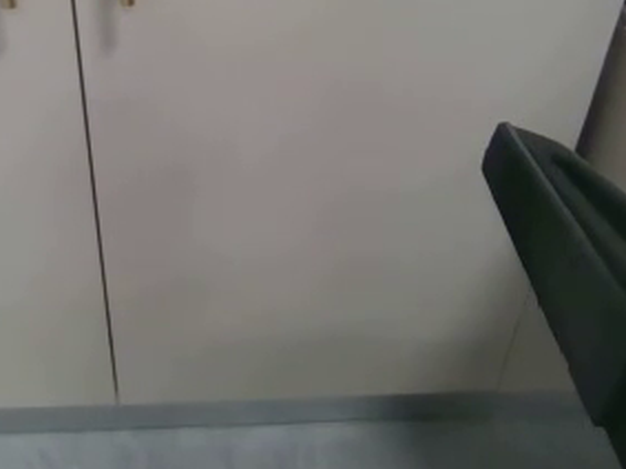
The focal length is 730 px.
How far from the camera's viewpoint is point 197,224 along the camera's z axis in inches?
24.14

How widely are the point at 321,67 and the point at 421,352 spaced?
1.118 ft

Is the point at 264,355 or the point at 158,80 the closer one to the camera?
the point at 158,80

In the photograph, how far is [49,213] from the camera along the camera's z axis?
1.894 feet

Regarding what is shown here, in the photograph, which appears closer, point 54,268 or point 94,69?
point 94,69

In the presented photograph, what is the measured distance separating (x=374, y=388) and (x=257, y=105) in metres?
0.36

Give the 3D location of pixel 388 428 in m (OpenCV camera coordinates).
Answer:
(0.081, 0.224, 0.889)

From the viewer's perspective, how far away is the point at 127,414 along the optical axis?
2.636ft

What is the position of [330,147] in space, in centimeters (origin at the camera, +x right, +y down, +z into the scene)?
(1.2, -7.0, 59.0)

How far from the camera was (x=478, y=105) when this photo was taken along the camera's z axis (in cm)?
59.3

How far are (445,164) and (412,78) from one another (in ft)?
0.29

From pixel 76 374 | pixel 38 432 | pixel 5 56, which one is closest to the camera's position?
pixel 5 56

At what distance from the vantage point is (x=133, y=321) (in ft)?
2.20

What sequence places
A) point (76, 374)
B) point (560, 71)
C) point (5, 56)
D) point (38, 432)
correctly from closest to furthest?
point (5, 56) → point (560, 71) → point (76, 374) → point (38, 432)

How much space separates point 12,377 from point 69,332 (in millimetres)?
87

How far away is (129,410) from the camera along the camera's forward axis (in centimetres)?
79.6

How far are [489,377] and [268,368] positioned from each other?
233 mm

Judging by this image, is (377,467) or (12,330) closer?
(12,330)

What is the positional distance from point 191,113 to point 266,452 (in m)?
0.45

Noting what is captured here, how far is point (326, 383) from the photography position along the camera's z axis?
0.77 m

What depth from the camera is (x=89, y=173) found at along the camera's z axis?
561 mm

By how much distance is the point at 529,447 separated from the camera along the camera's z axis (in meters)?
0.90

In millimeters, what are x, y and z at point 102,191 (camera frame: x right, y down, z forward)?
(-172, -34, 573)
